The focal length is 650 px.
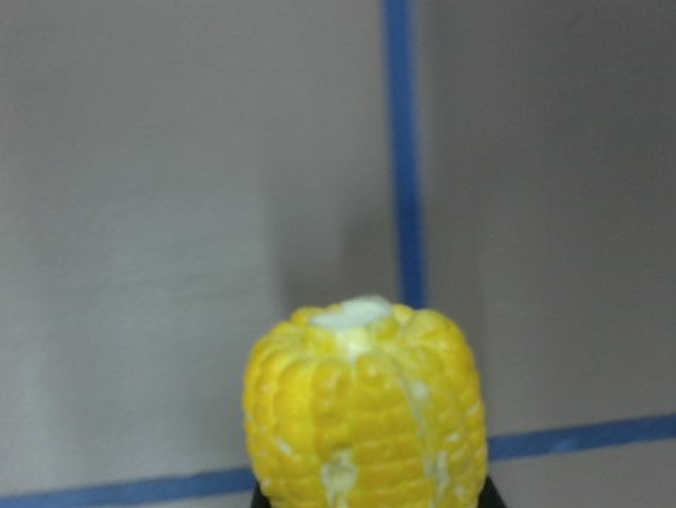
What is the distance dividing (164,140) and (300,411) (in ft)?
0.524

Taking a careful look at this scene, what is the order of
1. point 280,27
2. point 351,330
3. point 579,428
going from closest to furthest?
point 351,330 < point 280,27 < point 579,428

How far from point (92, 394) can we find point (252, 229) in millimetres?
94

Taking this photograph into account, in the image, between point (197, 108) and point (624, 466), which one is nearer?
point (197, 108)

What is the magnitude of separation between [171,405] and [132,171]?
0.096m

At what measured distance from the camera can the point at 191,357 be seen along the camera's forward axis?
26.5 centimetres

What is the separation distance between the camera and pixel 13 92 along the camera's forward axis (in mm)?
253

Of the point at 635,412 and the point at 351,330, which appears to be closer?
the point at 351,330

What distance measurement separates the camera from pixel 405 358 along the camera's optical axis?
136mm

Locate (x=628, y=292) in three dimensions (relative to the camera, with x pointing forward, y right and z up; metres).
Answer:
(0.275, 0.121, -0.016)

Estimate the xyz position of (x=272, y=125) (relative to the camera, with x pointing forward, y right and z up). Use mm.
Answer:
(260, -26, 51)

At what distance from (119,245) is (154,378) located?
0.184ft

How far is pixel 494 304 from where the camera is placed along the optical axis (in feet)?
0.890

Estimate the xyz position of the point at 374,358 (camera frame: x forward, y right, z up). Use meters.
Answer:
(0.135, 0.007, -0.022)

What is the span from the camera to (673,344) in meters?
0.278

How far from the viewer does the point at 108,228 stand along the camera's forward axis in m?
0.259

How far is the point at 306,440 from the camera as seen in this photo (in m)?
0.130

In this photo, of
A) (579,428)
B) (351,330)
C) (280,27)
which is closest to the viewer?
(351,330)

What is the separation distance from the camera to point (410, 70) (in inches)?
10.25

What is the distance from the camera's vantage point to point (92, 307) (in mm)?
261

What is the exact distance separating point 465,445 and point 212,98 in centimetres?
17.5

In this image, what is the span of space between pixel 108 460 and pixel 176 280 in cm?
8.0

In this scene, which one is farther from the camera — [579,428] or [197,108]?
[579,428]
